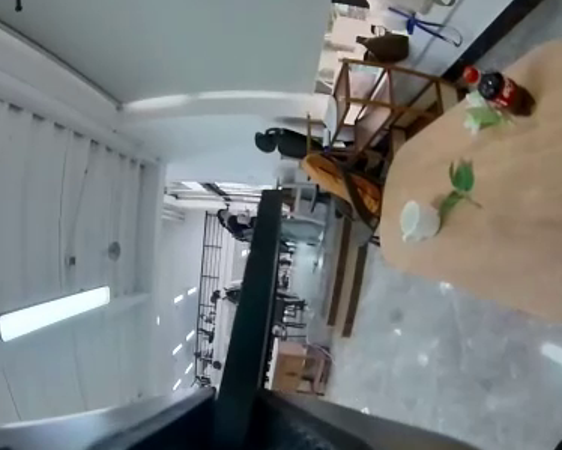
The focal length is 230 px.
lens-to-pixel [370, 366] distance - 159.3 cm
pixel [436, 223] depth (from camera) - 60.7 cm
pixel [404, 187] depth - 85.2 cm
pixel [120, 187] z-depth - 235.5 cm
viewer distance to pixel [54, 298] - 110.1 cm
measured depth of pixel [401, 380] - 116.3 cm
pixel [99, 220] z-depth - 199.3 cm
